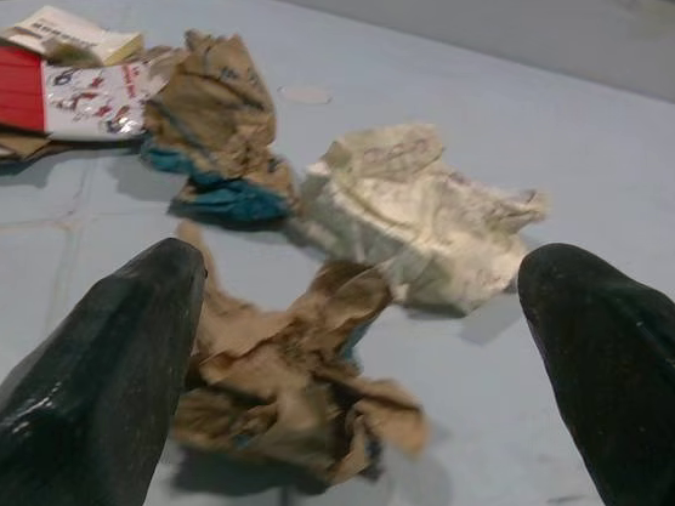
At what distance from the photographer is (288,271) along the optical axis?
24.4cm

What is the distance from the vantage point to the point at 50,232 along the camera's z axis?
0.234 metres

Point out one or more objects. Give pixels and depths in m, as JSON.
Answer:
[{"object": "wad", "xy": [290, 381], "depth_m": 0.141}]

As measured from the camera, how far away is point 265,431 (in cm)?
13.1

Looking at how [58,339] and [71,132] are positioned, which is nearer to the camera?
[58,339]

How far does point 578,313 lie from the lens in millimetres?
82

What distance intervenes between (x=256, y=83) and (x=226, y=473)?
20.9cm

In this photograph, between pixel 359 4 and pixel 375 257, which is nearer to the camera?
pixel 375 257

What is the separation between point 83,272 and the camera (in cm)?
21.8

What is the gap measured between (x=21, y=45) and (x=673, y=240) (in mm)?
481

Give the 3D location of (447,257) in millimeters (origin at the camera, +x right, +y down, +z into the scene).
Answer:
(52, 2, 235)

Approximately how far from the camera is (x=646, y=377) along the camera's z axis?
67 mm

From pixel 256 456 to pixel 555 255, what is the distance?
11.1 cm

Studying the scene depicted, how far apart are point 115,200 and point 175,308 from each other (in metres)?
0.209

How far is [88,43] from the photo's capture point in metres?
0.440

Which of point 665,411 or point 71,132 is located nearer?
point 665,411

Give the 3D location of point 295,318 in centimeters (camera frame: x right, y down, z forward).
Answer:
(-1.3, 2.0, 14.9)

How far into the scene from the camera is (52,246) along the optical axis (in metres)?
0.226
